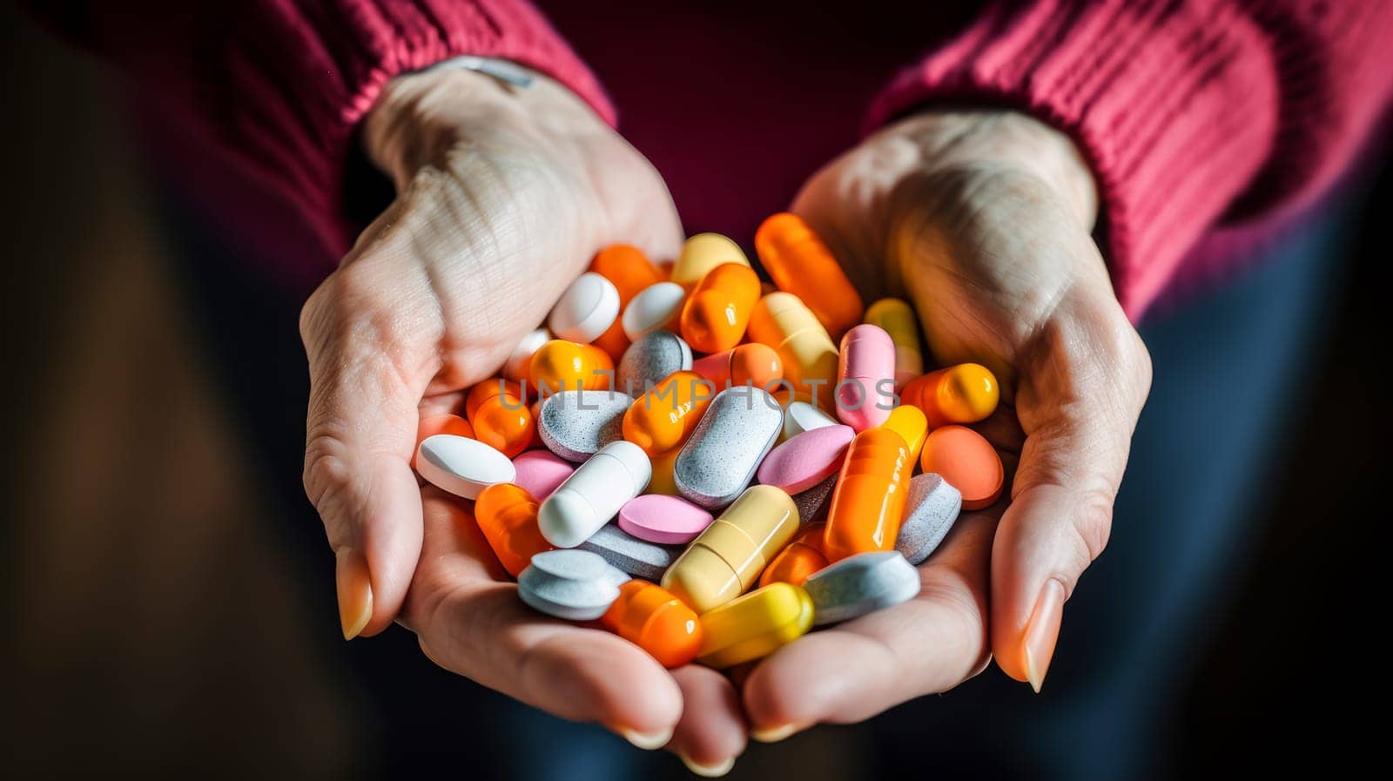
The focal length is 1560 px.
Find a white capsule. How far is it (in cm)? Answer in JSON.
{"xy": [594, 493], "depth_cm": 24.9}
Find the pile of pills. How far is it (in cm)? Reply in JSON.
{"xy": [716, 451], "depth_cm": 26.1}
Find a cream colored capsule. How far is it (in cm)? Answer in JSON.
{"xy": [733, 548], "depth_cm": 24.5}
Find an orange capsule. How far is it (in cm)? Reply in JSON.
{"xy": [868, 494], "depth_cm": 24.5}
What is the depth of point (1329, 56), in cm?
33.0
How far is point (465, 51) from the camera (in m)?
0.340
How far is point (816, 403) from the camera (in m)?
0.283
